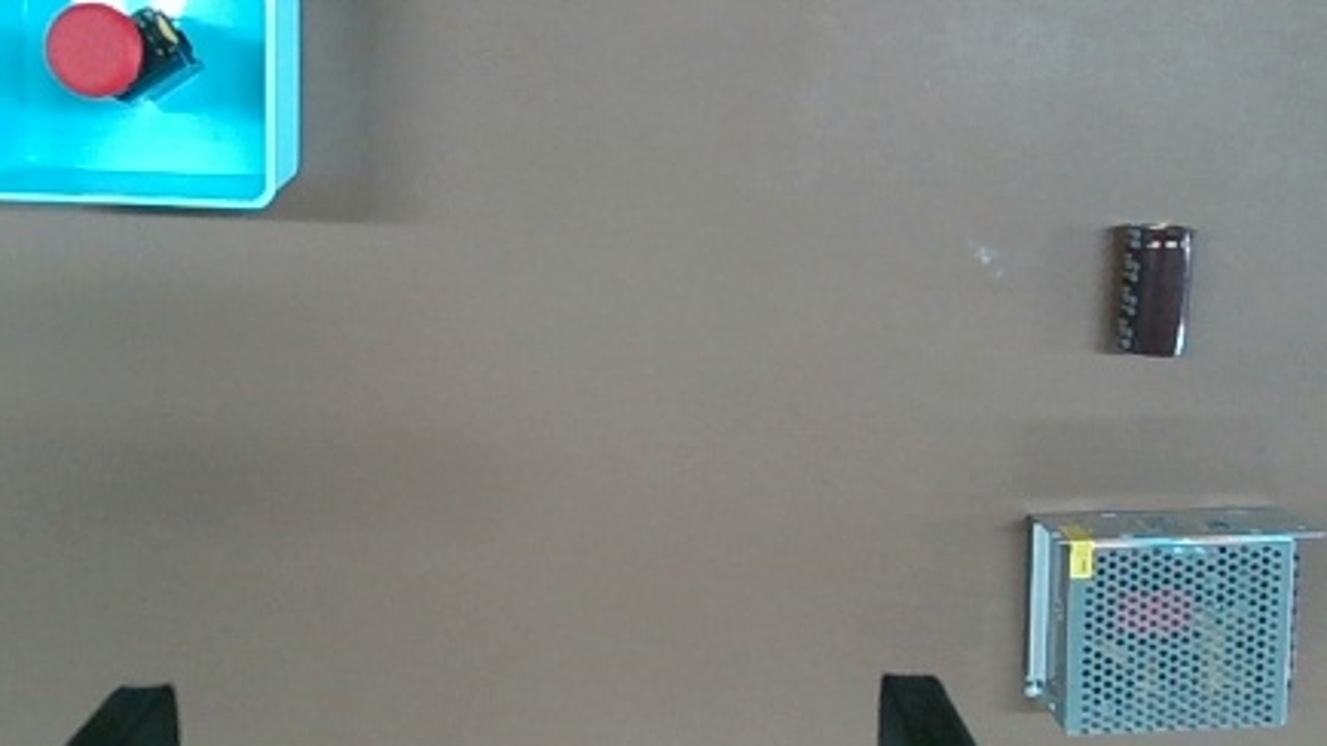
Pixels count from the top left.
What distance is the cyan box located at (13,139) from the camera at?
It's about 54.6 centimeters away.
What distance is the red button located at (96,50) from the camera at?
It's about 47.6 centimeters away.
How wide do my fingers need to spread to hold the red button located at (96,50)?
Probably around 3.8 centimeters.
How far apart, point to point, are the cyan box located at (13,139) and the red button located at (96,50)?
Around 10.2 centimeters.
